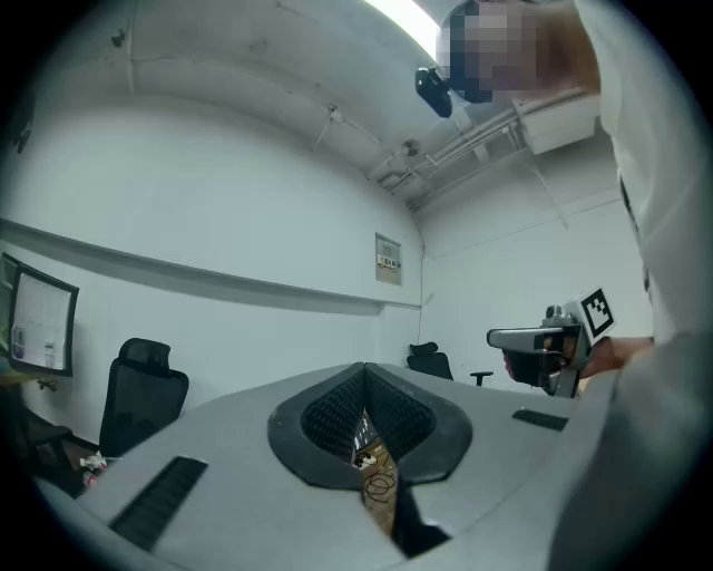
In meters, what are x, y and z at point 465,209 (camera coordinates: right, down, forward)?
(1.415, -1.006, 1.939)

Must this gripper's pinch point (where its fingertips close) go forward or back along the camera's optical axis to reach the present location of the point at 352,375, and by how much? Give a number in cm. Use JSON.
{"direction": "back", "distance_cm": 2.0}

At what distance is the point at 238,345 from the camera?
96.3 centimetres

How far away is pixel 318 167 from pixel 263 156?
55.1cm

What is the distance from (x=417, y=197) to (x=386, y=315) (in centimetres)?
192.7

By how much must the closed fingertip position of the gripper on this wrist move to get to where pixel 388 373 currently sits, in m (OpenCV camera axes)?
(0.009, 0.000, -0.017)

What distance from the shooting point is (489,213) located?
1.672 metres

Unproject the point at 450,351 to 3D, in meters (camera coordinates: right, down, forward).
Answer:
(1.034, 0.779, 1.705)

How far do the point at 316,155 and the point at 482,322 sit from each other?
98.86 inches

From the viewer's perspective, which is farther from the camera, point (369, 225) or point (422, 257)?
point (422, 257)

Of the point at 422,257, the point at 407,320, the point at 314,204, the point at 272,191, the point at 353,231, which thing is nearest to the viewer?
the point at 272,191

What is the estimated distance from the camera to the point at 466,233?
187.7 centimetres

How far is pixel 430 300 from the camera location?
81.41 inches

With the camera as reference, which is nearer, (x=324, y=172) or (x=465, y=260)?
(x=324, y=172)

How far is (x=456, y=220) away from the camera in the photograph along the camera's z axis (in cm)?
202.3

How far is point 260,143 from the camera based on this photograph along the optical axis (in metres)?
1.134

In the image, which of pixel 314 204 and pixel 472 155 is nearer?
pixel 314 204

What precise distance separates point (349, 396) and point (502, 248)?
2.169 metres

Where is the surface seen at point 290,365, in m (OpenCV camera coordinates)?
(-0.529, 0.619, 1.148)

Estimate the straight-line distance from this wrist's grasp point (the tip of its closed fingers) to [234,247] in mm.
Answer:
1208

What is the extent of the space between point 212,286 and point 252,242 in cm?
40.9

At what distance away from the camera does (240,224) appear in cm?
97.7

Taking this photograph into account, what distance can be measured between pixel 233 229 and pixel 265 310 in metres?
0.615

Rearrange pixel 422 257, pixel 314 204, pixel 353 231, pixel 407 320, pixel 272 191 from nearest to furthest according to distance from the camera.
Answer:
pixel 272 191
pixel 314 204
pixel 353 231
pixel 407 320
pixel 422 257

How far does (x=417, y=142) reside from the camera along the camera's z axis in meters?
1.345

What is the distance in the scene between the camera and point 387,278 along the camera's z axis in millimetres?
1844

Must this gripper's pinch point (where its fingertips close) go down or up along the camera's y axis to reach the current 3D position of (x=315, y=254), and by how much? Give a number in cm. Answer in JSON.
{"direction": "up", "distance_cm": 28.6}
